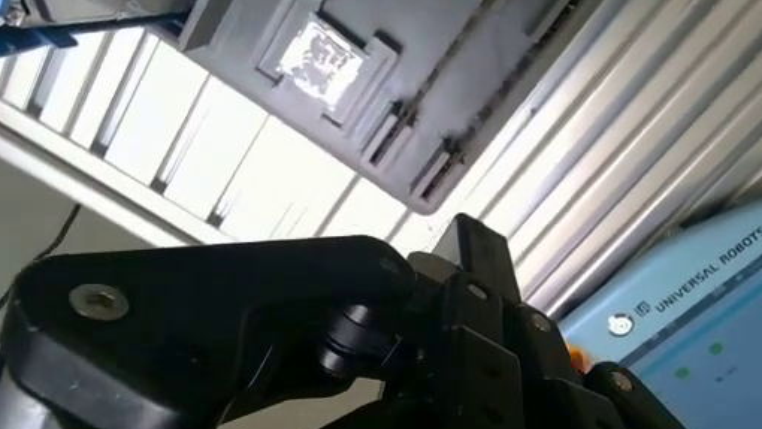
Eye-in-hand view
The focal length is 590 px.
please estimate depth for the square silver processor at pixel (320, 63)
0.320 meters
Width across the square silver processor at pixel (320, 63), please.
0.039 meters
